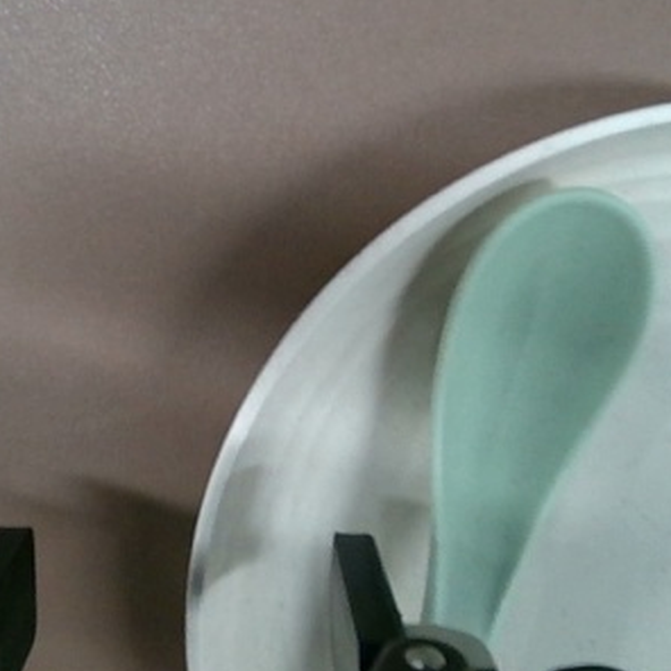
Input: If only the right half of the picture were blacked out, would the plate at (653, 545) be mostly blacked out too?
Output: yes
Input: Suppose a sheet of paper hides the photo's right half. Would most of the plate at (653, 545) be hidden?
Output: yes
